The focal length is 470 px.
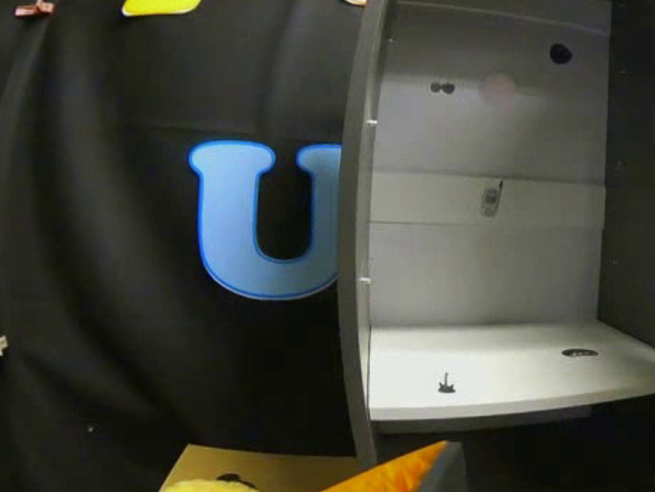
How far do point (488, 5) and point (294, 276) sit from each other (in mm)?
610

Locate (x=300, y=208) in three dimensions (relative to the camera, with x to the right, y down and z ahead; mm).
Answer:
(-51, -73, 834)

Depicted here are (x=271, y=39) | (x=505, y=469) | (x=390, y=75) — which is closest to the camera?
(x=505, y=469)

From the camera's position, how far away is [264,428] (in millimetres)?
880

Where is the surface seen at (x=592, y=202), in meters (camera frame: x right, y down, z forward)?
(0.391, -0.074, 0.595)

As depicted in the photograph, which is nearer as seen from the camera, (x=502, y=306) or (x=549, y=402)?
(x=549, y=402)

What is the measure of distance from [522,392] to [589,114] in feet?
1.604

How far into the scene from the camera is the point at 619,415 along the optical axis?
0.520 metres

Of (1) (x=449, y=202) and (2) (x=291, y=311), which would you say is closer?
(1) (x=449, y=202)

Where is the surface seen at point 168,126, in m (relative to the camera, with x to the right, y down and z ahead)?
(-0.329, -0.235, 0.829)

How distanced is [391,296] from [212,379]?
45.4 cm

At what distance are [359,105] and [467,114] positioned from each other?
0.320 meters

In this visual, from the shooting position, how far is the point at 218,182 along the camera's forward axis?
2.743ft

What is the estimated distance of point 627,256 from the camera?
1.710 feet

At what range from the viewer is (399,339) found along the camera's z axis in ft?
1.985

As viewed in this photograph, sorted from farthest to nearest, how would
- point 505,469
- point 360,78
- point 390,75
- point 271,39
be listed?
1. point 271,39
2. point 390,75
3. point 505,469
4. point 360,78

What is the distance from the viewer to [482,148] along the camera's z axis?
0.615 metres

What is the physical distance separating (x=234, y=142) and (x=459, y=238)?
463 mm

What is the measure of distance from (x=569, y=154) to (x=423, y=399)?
46.3 centimetres

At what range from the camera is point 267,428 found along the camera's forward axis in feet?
2.882

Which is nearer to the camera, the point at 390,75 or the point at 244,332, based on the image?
the point at 390,75

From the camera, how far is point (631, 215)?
1.672ft

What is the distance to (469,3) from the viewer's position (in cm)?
59.7
